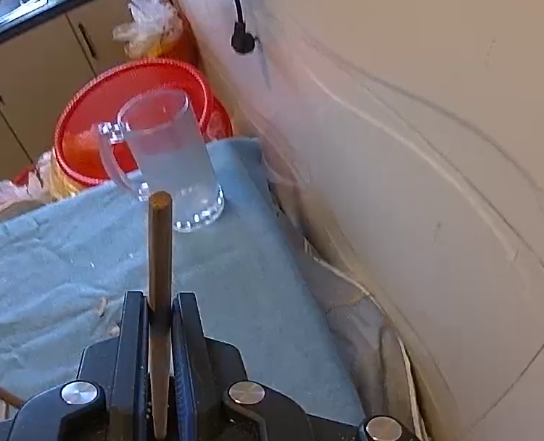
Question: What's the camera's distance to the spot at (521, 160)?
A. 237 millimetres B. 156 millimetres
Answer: A. 237 millimetres

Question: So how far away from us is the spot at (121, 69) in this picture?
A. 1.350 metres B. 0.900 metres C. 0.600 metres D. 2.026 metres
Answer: B. 0.900 metres

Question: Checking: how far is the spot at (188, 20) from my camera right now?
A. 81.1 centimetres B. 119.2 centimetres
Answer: B. 119.2 centimetres

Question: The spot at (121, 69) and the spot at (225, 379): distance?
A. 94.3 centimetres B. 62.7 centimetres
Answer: A. 94.3 centimetres

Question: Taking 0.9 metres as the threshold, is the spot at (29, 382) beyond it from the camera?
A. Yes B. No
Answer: B. No

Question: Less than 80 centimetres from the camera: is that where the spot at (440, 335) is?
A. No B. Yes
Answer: B. Yes

